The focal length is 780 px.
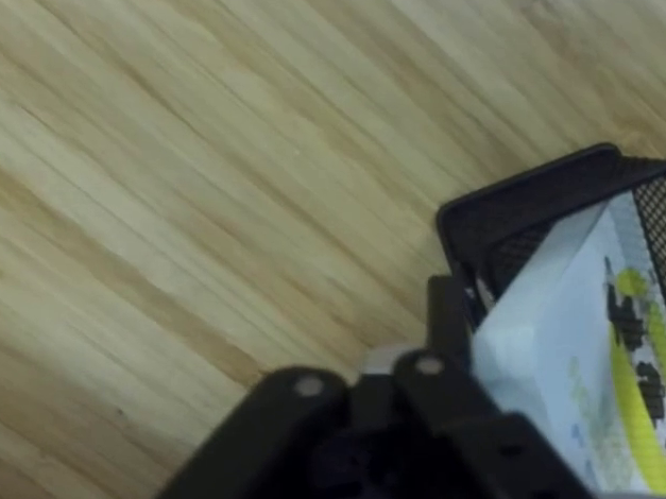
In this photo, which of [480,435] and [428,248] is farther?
[428,248]

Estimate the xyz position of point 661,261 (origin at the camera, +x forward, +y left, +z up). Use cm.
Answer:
(21.1, -9.3, -0.4)

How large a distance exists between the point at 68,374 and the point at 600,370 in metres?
0.138

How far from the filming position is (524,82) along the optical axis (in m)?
0.216

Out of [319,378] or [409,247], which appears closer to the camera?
[319,378]

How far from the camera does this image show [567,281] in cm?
16.0

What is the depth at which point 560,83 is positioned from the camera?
0.711ft

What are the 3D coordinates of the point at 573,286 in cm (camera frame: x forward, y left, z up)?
(16.1, -5.1, -0.8)

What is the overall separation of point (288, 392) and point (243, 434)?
0.011 metres

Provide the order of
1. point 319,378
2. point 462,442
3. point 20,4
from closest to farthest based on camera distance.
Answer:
1. point 462,442
2. point 319,378
3. point 20,4

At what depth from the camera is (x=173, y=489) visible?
0.326 ft

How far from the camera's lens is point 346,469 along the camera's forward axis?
117 millimetres

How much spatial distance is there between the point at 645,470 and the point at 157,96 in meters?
0.152

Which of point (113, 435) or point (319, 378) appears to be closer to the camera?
point (319, 378)

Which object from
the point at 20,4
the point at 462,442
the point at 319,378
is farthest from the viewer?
the point at 20,4

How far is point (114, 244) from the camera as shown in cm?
21.4

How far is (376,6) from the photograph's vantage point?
0.688 ft

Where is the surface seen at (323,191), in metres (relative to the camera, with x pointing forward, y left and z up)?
(0.216, 0.002, 0.016)

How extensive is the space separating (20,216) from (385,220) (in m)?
0.093

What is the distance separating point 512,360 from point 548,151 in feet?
0.328

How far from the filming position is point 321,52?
0.211 meters

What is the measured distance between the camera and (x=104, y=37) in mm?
206
